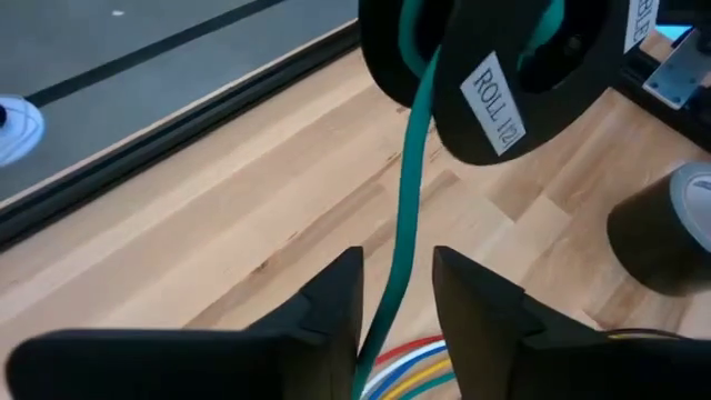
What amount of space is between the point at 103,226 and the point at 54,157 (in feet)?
4.027

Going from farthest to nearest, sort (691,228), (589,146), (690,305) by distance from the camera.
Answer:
1. (589,146)
2. (690,305)
3. (691,228)

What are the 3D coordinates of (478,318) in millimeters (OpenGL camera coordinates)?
(24, -23, -72)

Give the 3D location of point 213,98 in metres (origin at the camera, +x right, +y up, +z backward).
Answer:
(-0.143, 0.104, -0.354)

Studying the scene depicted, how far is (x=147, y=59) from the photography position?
4.810ft

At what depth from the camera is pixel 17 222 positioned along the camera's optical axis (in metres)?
0.280

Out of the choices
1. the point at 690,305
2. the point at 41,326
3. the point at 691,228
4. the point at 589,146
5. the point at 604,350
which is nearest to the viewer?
the point at 604,350

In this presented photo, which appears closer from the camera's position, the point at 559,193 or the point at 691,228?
the point at 691,228

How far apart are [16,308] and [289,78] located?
30.8 centimetres

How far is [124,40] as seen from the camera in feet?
4.911

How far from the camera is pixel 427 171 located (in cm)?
37.1

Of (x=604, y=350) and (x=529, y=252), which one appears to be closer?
(x=604, y=350)

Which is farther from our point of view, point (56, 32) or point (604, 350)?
point (56, 32)

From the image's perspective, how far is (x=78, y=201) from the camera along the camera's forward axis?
30.5cm

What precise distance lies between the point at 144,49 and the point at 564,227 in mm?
1715

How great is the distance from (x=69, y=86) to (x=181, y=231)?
1489mm

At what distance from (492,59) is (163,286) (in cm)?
29.6

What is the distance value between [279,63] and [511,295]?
37.6 cm

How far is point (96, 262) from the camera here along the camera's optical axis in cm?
28.6

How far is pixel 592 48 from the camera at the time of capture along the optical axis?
0.272 feet

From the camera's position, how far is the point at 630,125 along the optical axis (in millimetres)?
445

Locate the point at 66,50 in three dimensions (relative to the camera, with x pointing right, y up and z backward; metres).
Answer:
(-1.176, 0.615, -1.428)

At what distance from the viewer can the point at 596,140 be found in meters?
0.425
